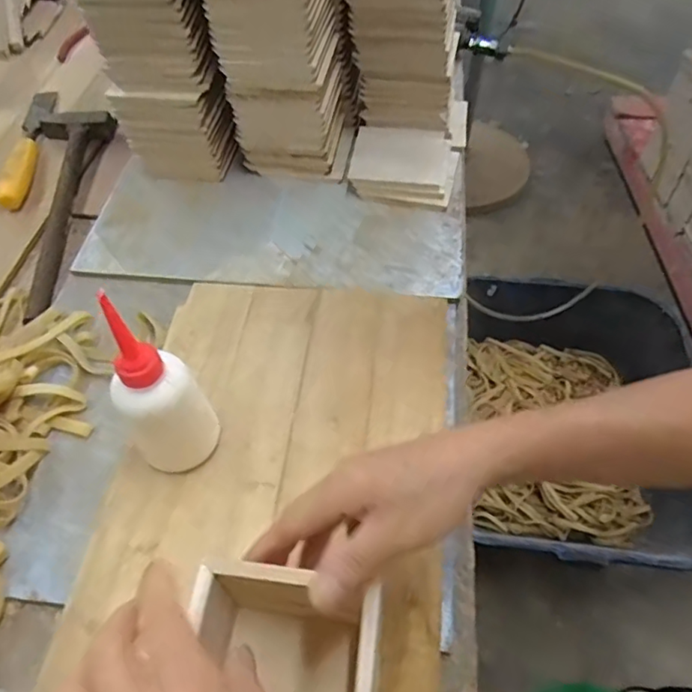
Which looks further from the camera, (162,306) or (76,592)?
(162,306)

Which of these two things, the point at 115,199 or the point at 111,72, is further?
the point at 115,199

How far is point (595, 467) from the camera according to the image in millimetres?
333

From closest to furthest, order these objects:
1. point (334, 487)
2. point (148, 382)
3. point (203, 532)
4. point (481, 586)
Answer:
point (334, 487) < point (148, 382) < point (203, 532) < point (481, 586)

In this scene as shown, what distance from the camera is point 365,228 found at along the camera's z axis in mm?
604

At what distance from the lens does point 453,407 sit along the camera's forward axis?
49.1 centimetres

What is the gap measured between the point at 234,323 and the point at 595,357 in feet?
3.291

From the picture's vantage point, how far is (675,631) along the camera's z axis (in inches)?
40.64

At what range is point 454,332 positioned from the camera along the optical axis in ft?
1.760

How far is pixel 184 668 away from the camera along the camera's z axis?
0.742 ft

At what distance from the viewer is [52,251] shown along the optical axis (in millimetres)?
609

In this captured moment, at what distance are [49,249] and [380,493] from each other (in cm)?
49.0

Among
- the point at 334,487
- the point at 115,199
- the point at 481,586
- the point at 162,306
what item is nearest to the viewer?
the point at 334,487

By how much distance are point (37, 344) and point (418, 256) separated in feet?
1.223

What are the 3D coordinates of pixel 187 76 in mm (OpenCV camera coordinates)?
(-158, -269, 570)

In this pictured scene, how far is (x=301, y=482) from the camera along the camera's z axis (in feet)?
1.452

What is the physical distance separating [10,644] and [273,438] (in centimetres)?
22.9

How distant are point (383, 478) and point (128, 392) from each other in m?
0.189

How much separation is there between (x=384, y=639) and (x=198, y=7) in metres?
0.543

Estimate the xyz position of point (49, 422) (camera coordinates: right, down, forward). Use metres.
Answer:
(-0.250, 0.064, 0.482)

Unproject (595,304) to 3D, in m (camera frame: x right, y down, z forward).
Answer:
(0.535, -0.089, 1.223)

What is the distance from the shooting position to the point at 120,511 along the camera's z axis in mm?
432

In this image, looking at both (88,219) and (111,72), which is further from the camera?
(88,219)
